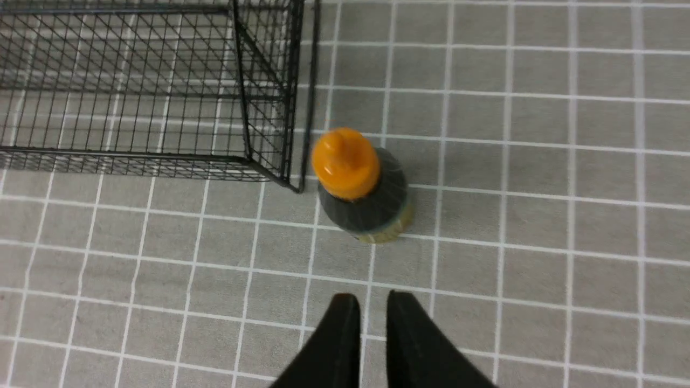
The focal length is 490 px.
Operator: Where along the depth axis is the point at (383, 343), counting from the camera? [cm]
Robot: 36.8 cm
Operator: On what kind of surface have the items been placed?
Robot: A grey tiled surface with pale grid lines.
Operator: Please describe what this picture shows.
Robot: A small container with an orange top stands beside a black wire basket on a grey tiled surface, with dark gripper fingers visible at the bottom edge.
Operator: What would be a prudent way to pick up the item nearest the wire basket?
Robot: Grip it gently around its sides and lift it straight up, keeping clear of the basket's wires.
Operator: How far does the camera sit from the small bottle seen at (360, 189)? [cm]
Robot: 23.8 cm
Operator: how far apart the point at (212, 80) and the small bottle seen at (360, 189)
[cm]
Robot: 24.6 cm
